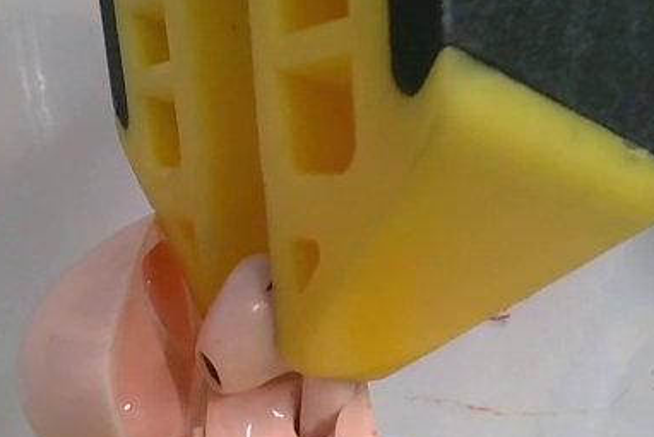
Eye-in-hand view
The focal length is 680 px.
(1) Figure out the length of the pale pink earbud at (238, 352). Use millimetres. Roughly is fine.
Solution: 12 mm
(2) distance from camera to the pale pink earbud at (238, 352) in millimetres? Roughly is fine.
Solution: 72 mm
